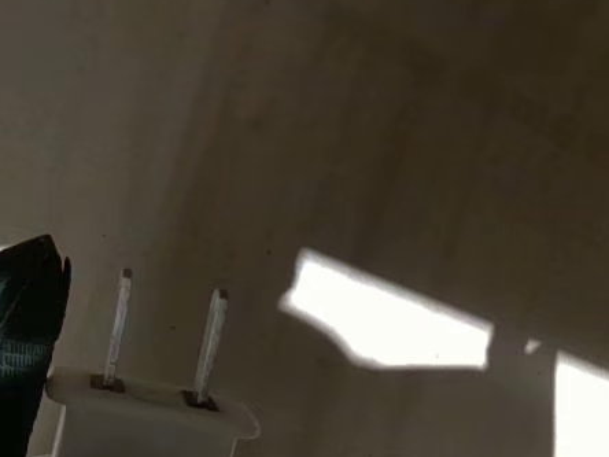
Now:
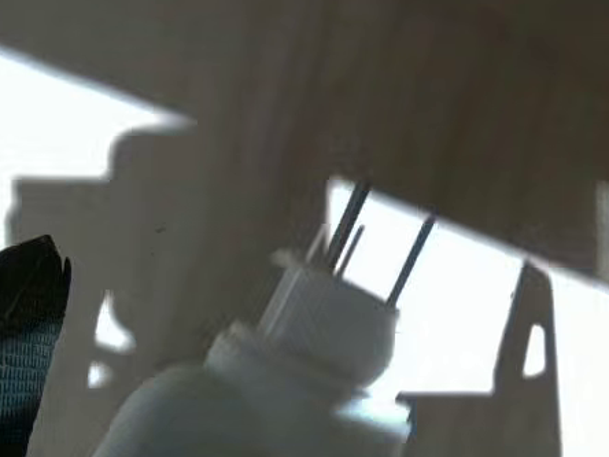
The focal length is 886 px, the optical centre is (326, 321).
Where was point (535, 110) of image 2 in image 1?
[469, 153]
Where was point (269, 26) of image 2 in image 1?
[177, 55]
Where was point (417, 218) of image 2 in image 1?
[337, 269]
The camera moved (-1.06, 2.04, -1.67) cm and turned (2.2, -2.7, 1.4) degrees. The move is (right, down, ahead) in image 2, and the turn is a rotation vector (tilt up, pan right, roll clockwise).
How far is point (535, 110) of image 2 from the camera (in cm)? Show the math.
Match in image 1: (469, 153)
Lens distortion: small
With the camera's turn undone = (469, 153) rotated by (-2.2, 2.7, -1.4) degrees = (507, 183)
Shift in y = 183 - 110 = 73 px
Pixels from centre = 183 - 321 = -138 px
Depth = (focal length * move down - pixels from centre * move ahead) / shift = (886 * 2.04 - (-138) * (-1.67)) / 73 = (1807.44 - 230.46) / 73 = 1576.98 / 73 = 21.6 cm
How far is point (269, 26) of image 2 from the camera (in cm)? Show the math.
Match in image 1: (177, 55)
Lens distortion: small
With the camera's turn undone = (177, 55) rotated by (-2.2, 2.7, -1.4) degrees = (215, 97)
Shift in y = 97 - 26 = 71 px
Pixels from centre = 97 - 321 = -224 px
Depth = (focal length * move down - pixels from centre * move ahead) / shift = (886 * 2.04 - (-224) * (-1.67)) / 71 = (1807.44 - 374.08) / 71 = 1433.36 / 71 = 20.2 cm
